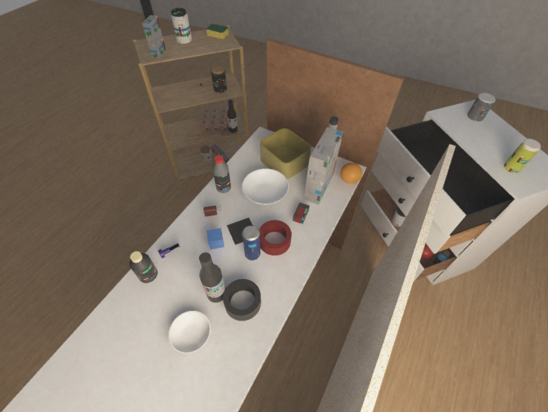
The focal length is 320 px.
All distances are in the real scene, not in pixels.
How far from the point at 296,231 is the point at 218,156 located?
14.98 inches

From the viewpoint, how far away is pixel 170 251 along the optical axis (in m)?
1.06

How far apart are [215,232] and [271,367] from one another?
912mm

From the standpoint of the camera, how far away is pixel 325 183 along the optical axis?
1.15 m

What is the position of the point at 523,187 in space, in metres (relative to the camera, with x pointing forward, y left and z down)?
(1.275, -0.984, -0.072)

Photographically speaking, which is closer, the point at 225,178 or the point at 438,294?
the point at 225,178

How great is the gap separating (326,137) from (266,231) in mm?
380

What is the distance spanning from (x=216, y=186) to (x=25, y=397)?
802 millimetres

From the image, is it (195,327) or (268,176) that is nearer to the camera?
(195,327)

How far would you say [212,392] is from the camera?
83.4 cm

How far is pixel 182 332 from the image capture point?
91.7cm

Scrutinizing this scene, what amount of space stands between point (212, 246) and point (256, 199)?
0.821ft

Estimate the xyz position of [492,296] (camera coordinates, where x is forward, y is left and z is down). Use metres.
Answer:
(1.850, -1.249, 0.513)

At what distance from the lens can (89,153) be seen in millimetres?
2491

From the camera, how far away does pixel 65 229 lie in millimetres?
2073

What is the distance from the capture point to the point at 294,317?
1.76m

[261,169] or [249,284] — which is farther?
[261,169]

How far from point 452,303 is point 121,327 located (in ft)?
5.60

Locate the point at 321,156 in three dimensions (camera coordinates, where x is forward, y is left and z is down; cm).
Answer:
(103.9, -15.3, -15.9)

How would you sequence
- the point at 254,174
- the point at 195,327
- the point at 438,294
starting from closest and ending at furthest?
the point at 195,327
the point at 254,174
the point at 438,294

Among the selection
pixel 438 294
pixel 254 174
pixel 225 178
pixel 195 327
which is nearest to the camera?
pixel 195 327

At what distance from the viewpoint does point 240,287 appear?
0.97m

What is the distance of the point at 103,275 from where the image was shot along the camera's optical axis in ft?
6.19
